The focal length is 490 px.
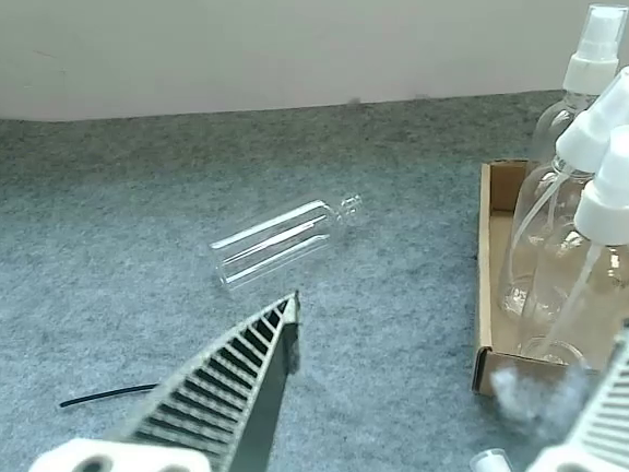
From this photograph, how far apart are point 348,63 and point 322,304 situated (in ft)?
0.843

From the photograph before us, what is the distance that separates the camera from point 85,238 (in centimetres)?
39.0

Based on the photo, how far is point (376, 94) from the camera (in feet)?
1.580

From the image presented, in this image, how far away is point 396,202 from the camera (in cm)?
37.5

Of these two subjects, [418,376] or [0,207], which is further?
[0,207]

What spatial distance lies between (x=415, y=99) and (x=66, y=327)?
35.9 centimetres

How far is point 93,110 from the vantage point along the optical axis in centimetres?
52.6

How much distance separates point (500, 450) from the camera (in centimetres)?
22.6

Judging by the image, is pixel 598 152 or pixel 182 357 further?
pixel 182 357

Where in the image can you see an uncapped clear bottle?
(281, 242)

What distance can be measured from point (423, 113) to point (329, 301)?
0.233 m

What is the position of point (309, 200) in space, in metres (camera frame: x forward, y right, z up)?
(0.390, -0.004, 0.028)

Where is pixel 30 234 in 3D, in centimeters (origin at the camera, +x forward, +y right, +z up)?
(40.2, -23.2, 0.1)

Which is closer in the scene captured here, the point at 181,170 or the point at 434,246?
the point at 434,246

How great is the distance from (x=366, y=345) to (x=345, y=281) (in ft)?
0.169

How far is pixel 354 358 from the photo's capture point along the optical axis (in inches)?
11.11

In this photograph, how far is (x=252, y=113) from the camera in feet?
1.641

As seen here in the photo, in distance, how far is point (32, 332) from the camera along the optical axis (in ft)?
1.074
